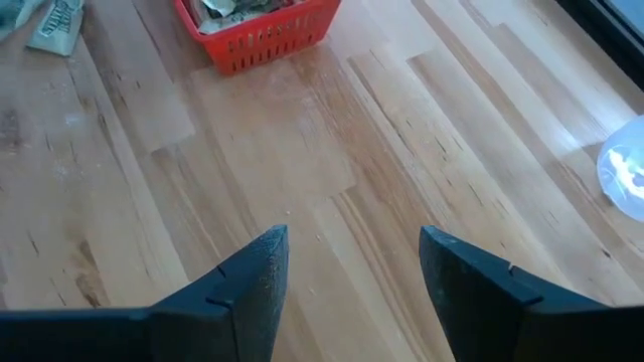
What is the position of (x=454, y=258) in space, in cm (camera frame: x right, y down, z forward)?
(3.2, 1.9, 8.2)

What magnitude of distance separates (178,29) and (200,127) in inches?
3.62

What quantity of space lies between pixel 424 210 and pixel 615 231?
0.149 m

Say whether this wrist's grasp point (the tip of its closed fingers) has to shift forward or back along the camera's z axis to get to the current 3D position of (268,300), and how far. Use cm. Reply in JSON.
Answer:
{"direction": "back", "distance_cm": 2.9}

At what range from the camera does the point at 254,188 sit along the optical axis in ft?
0.735

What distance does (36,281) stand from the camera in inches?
7.48

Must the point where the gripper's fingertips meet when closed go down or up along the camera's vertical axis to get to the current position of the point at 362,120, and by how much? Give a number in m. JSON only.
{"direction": "up", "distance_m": 0.067}

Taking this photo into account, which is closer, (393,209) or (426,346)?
(426,346)

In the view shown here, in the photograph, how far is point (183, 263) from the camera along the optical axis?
203 mm

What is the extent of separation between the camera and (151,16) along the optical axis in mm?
262

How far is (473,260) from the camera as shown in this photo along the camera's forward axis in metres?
0.078

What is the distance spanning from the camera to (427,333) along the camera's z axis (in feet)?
0.672

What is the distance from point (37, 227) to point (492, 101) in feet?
1.115

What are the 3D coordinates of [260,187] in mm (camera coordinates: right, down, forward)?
(-46, 3, 225)

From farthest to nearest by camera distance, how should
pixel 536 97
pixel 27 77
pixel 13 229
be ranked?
pixel 536 97
pixel 27 77
pixel 13 229

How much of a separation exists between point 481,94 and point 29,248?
34.0 centimetres

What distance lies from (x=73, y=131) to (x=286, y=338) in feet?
0.657

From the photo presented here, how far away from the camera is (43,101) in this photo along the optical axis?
22.8cm

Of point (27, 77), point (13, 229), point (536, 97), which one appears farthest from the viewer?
point (536, 97)

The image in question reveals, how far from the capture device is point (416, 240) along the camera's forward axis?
224mm

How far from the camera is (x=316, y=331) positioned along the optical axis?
7.81 inches

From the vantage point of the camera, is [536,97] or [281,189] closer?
[281,189]

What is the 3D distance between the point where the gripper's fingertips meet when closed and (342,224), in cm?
11.4

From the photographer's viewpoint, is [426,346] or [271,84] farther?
[271,84]

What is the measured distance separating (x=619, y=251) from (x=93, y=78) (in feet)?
1.338

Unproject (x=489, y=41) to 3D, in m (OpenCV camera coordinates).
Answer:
(0.147, -0.128, 0.294)

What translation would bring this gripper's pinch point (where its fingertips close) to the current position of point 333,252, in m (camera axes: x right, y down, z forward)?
(-0.006, 0.028, 0.106)
